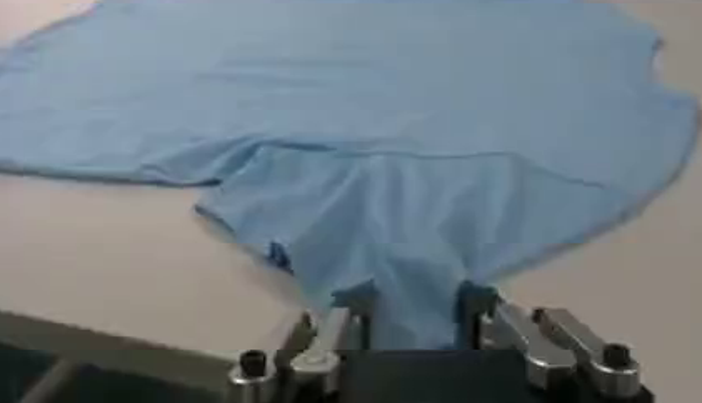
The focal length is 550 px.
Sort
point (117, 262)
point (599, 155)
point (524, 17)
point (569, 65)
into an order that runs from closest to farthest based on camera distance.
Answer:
point (117, 262)
point (599, 155)
point (569, 65)
point (524, 17)

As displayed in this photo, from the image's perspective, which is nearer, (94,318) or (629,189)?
(94,318)

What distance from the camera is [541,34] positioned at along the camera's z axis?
0.441m

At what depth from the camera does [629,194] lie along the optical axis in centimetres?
26.7

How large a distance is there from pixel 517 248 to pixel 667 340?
2.77 inches

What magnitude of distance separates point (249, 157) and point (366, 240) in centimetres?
10.1

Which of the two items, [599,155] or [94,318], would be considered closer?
[94,318]

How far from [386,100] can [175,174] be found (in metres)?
0.139

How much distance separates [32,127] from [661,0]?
1.745 ft

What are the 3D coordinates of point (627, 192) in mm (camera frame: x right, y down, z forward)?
(141, -5, 269)

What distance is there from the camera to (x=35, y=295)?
0.248 metres

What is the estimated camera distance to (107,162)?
32.6 centimetres

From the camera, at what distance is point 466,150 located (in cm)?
30.7

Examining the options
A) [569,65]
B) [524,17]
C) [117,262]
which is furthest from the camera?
[524,17]

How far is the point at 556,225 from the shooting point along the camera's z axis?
0.829 ft

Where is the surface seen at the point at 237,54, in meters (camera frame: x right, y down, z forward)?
(-0.088, -0.117, 0.443)

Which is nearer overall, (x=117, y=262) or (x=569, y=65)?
(x=117, y=262)

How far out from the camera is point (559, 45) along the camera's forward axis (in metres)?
0.420

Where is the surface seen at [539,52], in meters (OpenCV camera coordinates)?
(0.147, -0.116, 0.413)

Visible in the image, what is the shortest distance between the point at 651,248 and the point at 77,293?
0.252 meters

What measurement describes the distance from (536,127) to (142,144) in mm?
236

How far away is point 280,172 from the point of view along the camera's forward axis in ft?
0.990

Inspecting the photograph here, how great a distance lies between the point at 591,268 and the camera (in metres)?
0.231
